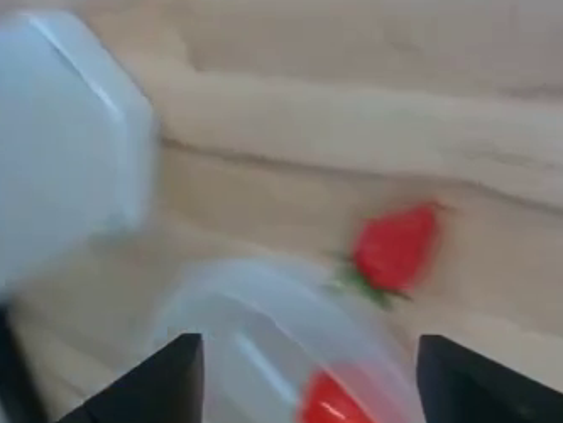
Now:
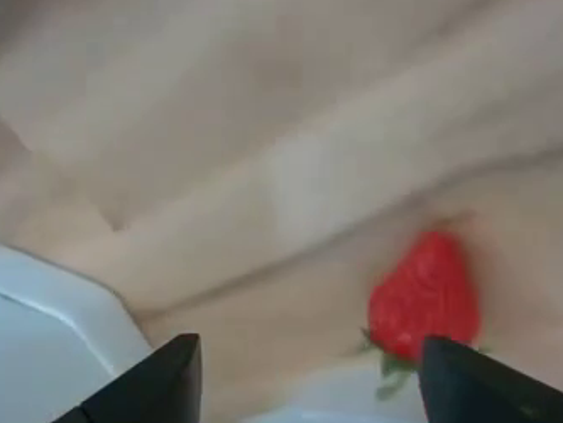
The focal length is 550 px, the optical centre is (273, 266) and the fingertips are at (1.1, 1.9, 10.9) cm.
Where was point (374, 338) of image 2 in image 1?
[356, 257]
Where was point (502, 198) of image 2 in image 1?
[480, 212]
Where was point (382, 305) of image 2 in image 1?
[369, 237]
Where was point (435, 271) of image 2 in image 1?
[414, 233]
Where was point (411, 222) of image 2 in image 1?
[413, 193]
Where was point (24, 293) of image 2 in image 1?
[85, 69]
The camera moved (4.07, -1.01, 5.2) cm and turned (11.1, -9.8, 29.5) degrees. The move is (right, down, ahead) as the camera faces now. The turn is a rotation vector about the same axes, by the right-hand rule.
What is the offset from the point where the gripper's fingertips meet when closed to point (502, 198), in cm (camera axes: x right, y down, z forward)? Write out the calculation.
Same point in image 1: (480, 212)
Lens distortion: small
Without the rotation = (480, 212) rotated by (-11.1, 9.8, -29.5) degrees = (556, 189)
Shift in x = 556 - 502 = 54 px
Pixels from centre = 556 - 273 = 283 px
Depth = (focal length * move right - pixels from centre * move ahead) / shift = (550 * 4.07 - 283 * 5.2) / 54 = (2238.5 - 1471.6) / 54 = 766.9 / 54 = 14.2 cm
Right of the camera = (x - centre x) * depth / focal length = (502 - 273) * 14.2 / 550 = 5.9 cm
Down from the camera = (y - centre y) * depth / focal length = (198 - 266) * 14.2 / 550 = -1.8 cm
Offset = (right, down, depth) - fingertips = (5.9, -1.8, 14.2) - (1.1, 1.9, 10.9) = (4.8, -3.7, 3.3) cm
Between the fingers? no
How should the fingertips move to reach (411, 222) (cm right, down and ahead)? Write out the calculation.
Same point in image 1: (413, 193)
Lens distortion: small
Without the rotation = (413, 193) rotated by (-11.1, 9.8, -29.5) degrees = (481, 209)
Shift in x = 481 - 411 = 70 px
Pixels from centre = 481 - 273 = 208 px
Depth = (focal length * move right - pixels from centre * move ahead) / shift = (550 * 4.07 - 208 * 5.2) / 70 = (2238.5 - 1081.6) / 70 = 1156.9 / 70 = 16.5 cm
Right of the camera = (x - centre x) * depth / focal length = (411 - 273) * 16.5 / 550 = 4.1 cm
Down from the camera = (y - centre y) * depth / focal length = (222 - 266) * 16.5 / 550 = -1.3 cm
Offset = (right, down, depth) - fingertips = (4.1, -1.3, 16.5) - (1.1, 1.9, 10.9) = (3.0, -3.2, 5.6) cm
Between the fingers? no
